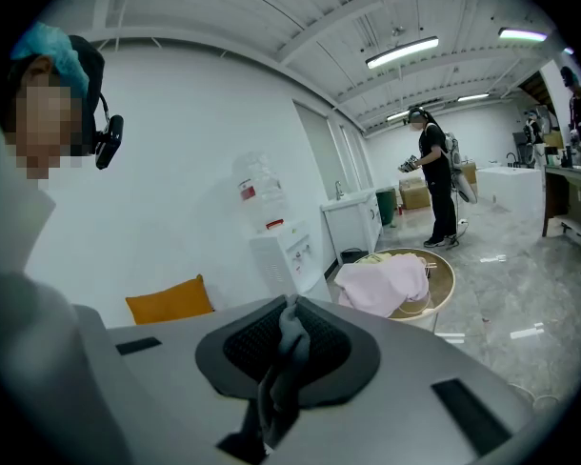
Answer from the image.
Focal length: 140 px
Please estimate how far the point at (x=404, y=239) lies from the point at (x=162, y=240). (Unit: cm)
It's about 248.6 cm.
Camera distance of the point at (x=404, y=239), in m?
1.696 m or so.
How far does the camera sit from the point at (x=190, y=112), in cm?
Somewhere near 69.2 cm.
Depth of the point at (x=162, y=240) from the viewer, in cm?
59.0 cm.
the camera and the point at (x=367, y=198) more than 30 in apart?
yes
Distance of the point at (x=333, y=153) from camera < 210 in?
yes
